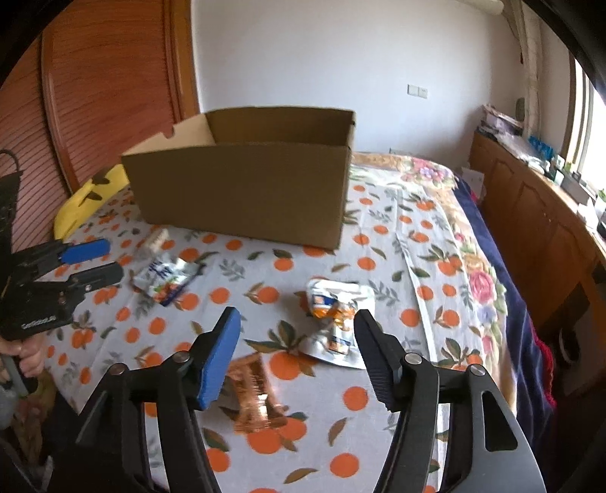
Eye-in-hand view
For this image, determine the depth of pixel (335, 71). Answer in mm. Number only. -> 1423
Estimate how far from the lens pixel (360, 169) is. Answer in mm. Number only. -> 1056
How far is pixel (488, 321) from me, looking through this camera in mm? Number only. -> 433
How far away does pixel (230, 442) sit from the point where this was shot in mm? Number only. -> 123
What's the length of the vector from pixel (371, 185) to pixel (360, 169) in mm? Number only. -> 753
